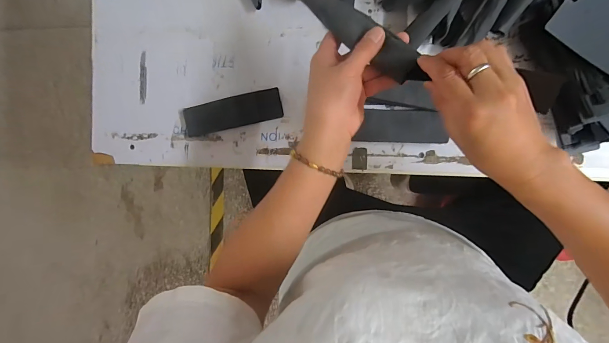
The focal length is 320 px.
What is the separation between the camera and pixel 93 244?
1418mm

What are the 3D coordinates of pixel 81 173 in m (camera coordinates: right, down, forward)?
(-0.965, 0.009, 1.364)

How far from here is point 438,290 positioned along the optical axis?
24.0cm

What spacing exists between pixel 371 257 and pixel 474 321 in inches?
4.37

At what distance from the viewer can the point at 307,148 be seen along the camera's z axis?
31.9cm

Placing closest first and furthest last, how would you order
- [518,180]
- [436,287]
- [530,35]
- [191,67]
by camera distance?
[436,287], [518,180], [530,35], [191,67]

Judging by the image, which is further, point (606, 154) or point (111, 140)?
point (111, 140)

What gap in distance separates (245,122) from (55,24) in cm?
154.2

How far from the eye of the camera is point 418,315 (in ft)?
0.72

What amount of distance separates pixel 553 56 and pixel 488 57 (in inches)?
8.55

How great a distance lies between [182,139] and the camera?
49.8cm

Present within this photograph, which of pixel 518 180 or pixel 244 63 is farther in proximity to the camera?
pixel 244 63

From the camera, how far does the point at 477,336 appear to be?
0.21 metres

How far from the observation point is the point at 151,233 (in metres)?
1.36

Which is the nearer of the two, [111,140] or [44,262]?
[111,140]

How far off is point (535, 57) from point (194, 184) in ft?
3.98

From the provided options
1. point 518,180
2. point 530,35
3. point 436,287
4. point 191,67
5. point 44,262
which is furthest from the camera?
point 44,262

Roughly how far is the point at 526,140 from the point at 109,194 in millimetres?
1528

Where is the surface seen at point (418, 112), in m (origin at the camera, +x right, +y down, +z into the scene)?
(0.154, -0.079, 0.423)

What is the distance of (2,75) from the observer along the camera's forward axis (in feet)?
4.76

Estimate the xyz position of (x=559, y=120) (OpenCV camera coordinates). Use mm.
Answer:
(336, -67, 416)

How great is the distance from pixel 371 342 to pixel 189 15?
1.663 ft

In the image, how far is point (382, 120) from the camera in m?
0.43
